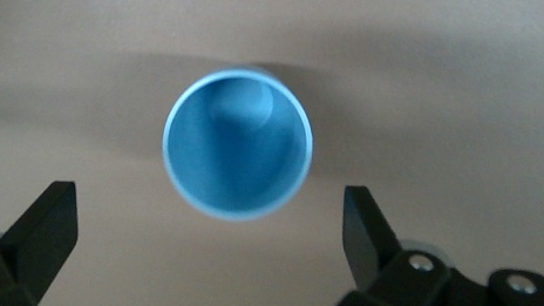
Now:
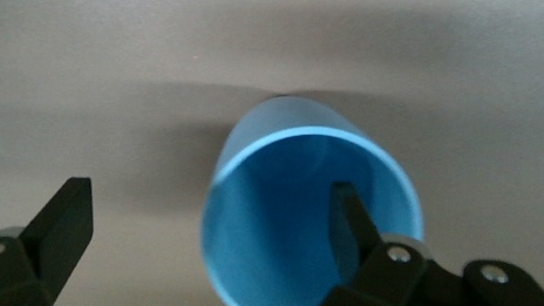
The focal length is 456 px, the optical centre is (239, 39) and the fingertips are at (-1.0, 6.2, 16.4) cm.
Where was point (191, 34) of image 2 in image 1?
[171, 17]
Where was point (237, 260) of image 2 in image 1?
[193, 170]
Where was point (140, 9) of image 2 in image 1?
out of view
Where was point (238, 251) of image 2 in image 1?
[195, 166]
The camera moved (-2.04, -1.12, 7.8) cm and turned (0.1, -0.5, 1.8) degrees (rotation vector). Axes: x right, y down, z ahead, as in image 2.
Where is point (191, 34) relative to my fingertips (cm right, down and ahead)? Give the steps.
Same point in image 1: (171, 17)
Lens distortion: small
With the camera's turn undone = (171, 17) rotated by (-0.1, 0.5, -1.8) degrees = (174, 20)
Shift in x = 174 - 191 = -17 px
Pixels from centre = 174 - 239 = -65 px
Depth = (focal length × move right - pixels from centre × move ahead) / shift = (456 × (-2.04) - (-65) × 7.8) / (-17) = (-930.24 - (-507)) / (-17) = -423.24 / (-17) = 24.9 cm
Right of the camera = (x - centre x) × depth / focal length = (191 - 239) × 24.9 / 456 = -2.6 cm
Down from the camera = (y - centre y) × depth / focal length = (34 - 39) × 24.9 / 456 = -0.3 cm
Offset = (right, down, depth) - fingertips = (-2.6, -0.3, 24.9) - (-1.0, 6.2, 16.4) = (-1.6, -6.5, 8.5) cm
Between the fingers? no
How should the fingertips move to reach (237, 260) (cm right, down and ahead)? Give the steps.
Same point in image 1: (193, 170)
Lens distortion: small
With the camera's turn undone = (193, 170) rotated by (-0.1, 0.5, -1.8) degrees = (201, 172)
Shift in y = 172 - 260 = -88 px
Pixels from centre = 172 - 39 = 133 px
Depth = (focal length × move down - pixels from centre × move ahead) / shift = (456 × (-1.12) - 133 × 7.8) / (-88) = (-510.72 - 1037.4) / (-88) = -1548.12 / (-88) = 17.6 cm
Right of the camera = (x - centre x) × depth / focal length = (237 - 239) × 17.6 / 456 = -0.1 cm
Down from the camera = (y - centre y) × depth / focal length = (260 - 39) × 17.6 / 456 = 8.5 cm
Offset = (right, down, depth) - fingertips = (-0.1, 8.5, 17.6) - (-1.0, 6.2, 16.4) = (0.9, 2.3, 1.2) cm
Between the fingers? no
